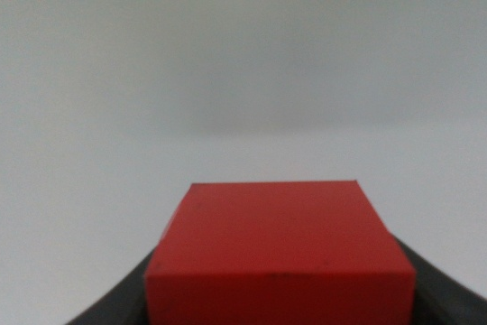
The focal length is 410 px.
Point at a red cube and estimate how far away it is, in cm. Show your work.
Position in the image: (278, 253)
Opposite edges: (153, 253), (402, 253)
Size in pixels = 402 - 153 = 249 px
Actual size ≈ 5.7 cm
Distance from the camera = focal length · actual size / size in pixels = 410 · 5.7 / 249 = 9.4 cm
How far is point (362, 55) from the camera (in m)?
0.169
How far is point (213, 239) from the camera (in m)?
0.094
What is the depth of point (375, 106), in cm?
17.4
